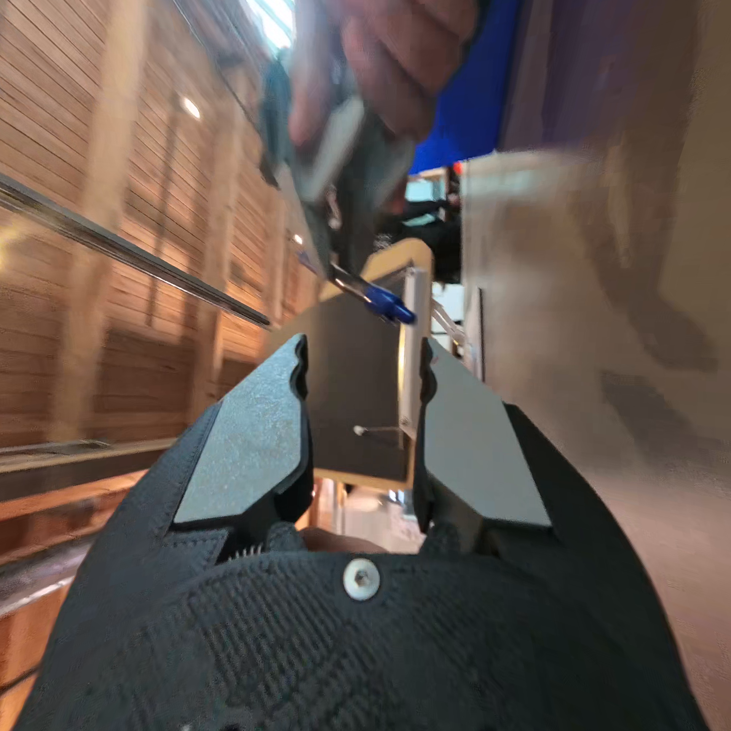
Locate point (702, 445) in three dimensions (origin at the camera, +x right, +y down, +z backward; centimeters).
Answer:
(7.7, 1.8, -7.0)

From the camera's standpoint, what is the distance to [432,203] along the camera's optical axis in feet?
4.588

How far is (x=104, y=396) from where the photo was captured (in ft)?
8.239

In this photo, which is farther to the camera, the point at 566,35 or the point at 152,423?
the point at 152,423

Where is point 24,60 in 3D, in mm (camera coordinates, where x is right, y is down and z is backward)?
(-2258, -2019, -2029)

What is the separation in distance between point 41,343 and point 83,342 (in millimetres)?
240

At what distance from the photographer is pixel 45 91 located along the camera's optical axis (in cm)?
213.8

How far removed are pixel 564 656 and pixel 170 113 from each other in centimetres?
454.5

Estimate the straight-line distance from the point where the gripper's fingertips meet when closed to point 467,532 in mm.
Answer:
103

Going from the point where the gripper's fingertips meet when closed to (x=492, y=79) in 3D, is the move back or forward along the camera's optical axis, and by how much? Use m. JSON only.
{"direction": "forward", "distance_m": 0.113}

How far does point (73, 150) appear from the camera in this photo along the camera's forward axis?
2.310 m

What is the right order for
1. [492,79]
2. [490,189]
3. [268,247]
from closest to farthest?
1. [492,79]
2. [490,189]
3. [268,247]

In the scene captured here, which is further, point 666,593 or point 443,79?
point 443,79

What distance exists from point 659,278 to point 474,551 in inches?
3.45

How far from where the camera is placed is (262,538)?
0.217 feet

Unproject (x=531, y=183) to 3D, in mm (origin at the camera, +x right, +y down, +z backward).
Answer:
(107, -117, -198)

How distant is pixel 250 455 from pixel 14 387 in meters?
2.949

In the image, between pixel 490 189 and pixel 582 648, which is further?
pixel 490 189

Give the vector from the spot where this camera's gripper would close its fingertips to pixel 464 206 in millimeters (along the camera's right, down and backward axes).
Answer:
(223, -343, -537)

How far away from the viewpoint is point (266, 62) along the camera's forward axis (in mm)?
3701

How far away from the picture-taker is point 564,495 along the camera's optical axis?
67 millimetres

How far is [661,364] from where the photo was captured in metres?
0.083

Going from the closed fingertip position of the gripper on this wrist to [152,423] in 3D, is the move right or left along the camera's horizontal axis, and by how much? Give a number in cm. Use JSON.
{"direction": "left", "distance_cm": 204.6}

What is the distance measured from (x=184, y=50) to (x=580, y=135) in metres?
5.018

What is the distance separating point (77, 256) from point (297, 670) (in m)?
3.232

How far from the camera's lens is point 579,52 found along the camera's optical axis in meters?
0.134

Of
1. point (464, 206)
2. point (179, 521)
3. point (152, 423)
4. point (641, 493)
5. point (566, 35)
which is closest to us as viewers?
point (179, 521)
